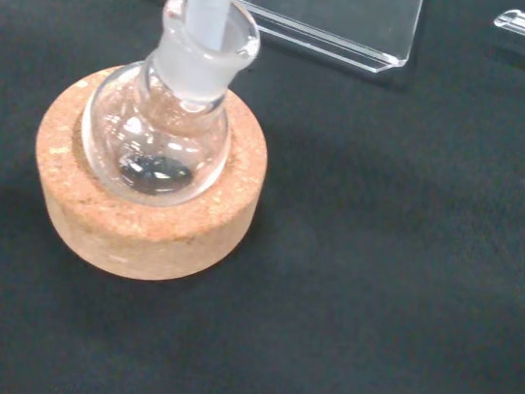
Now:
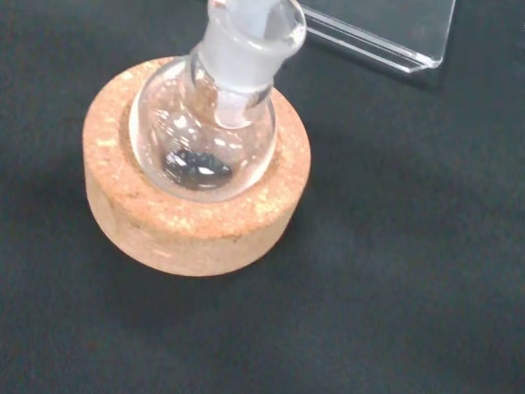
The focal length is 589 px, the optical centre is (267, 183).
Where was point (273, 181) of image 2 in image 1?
[227, 183]
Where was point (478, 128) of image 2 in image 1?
[444, 125]
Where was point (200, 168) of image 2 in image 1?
[156, 173]
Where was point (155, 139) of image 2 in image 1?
[109, 146]
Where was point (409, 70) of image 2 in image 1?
[375, 70]
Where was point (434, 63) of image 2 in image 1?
[400, 62]
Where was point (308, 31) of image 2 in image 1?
[274, 35]
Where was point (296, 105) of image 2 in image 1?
[260, 108]
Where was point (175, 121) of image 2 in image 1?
[127, 126]
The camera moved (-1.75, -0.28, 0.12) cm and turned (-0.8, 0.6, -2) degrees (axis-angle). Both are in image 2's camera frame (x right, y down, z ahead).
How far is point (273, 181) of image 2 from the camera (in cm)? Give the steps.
Match in image 1: (227, 183)
Lens distortion: small
Corrected for the turn = (227, 183) rotated by (0.8, -0.6, 2) degrees = (221, 173)
Shift in x = 221 − 273 = -52 px
Pixels from centre = 221 − 267 = -46 px
Depth = (focal length × move right − pixels from centre × move ahead) ÷ shift = (589 × (-1.75) − (-46) × 0.12) ÷ (-52) = (-1030.75 − (-5.52)) ÷ (-52) = -1025.23 ÷ (-52) = 19.7 cm
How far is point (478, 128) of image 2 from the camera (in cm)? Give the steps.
Match in image 1: (444, 125)
Lens distortion: small
Corrected for the turn = (444, 125) rotated by (0.8, -0.6, 2) degrees = (440, 123)
Shift in x = 440 − 478 = -38 px
Pixels from centre = 440 − 267 = 173 px
Depth = (focal length × move right − pixels from centre × move ahead) ÷ shift = (589 × (-1.75) − 173 × 0.12) ÷ (-38) = (-1030.75 − 20.76) ÷ (-38) = -1051.51 ÷ (-38) = 27.7 cm
